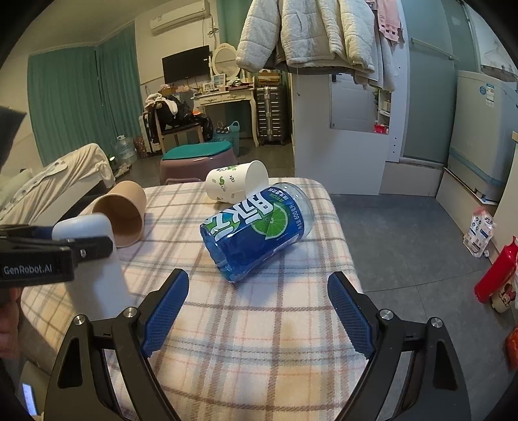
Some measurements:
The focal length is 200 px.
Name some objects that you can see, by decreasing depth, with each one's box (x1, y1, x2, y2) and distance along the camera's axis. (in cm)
- black suitcase: [255, 85, 290, 145]; 205.0 cm
- black television: [162, 46, 210, 84]; 199.4 cm
- teal and brown stool: [160, 141, 238, 185]; 70.4 cm
- brown paper cup: [92, 181, 147, 248]; 29.9 cm
- white paper cup: [206, 160, 269, 204]; 27.3 cm
- blue plastic bottle: [200, 183, 314, 282]; 16.9 cm

